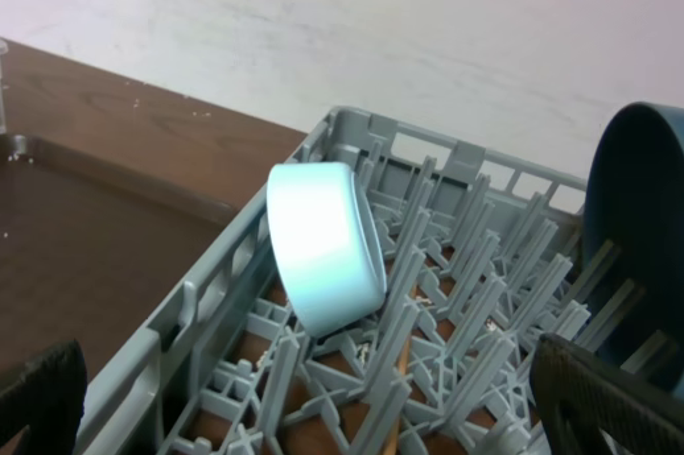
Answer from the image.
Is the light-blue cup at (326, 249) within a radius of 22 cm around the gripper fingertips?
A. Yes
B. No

A. Yes

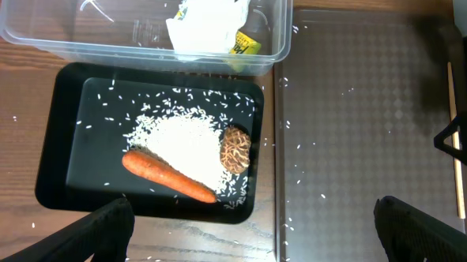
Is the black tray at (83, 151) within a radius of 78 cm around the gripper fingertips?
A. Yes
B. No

A. Yes

